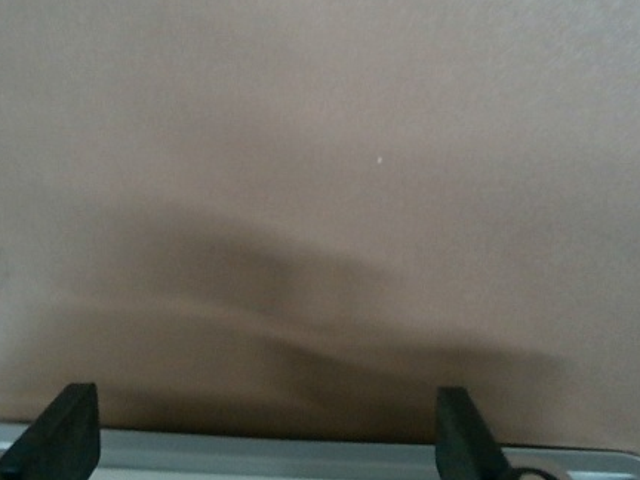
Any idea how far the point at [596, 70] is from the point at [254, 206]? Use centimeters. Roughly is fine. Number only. 12
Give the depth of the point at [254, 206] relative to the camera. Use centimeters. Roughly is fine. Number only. 20
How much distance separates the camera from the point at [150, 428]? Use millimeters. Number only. 237
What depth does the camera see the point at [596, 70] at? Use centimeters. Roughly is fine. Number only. 17
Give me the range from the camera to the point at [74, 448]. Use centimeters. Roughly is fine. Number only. 14
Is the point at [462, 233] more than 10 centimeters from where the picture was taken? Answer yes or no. yes
